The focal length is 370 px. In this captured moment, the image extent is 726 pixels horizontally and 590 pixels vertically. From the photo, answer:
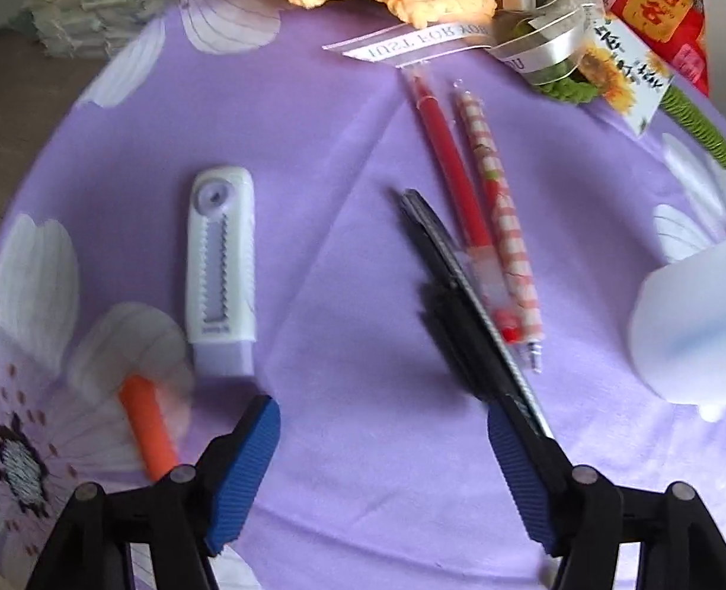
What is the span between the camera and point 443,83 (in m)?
0.158

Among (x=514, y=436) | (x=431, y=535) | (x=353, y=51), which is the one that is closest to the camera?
(x=514, y=436)

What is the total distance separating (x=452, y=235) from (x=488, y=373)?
0.056m

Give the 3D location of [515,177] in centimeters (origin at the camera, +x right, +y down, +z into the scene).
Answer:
(6.9, -5.4, 15.0)

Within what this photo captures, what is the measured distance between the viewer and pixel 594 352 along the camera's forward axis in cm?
13.5

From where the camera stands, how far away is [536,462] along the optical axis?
0.245 ft

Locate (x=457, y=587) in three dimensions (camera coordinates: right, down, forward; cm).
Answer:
(3.6, 11.8, 10.8)

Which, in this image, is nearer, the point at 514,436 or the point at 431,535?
the point at 514,436

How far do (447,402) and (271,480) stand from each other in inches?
2.75

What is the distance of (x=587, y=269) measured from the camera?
0.143 m

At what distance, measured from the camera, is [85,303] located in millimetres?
121

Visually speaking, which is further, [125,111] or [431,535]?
[125,111]

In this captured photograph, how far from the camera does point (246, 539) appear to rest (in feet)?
0.354

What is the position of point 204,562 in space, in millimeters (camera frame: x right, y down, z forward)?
(-31, 50, 50)

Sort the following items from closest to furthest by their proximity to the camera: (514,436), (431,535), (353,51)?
(514,436), (431,535), (353,51)

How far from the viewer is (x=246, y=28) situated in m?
0.162

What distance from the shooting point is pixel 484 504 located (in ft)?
0.385

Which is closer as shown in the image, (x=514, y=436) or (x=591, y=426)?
(x=514, y=436)

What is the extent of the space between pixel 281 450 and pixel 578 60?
0.222 m

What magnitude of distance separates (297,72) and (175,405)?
0.159 meters

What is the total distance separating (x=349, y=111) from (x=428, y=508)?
168 millimetres

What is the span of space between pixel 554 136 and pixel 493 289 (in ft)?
0.322

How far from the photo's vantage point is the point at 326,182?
0.464ft
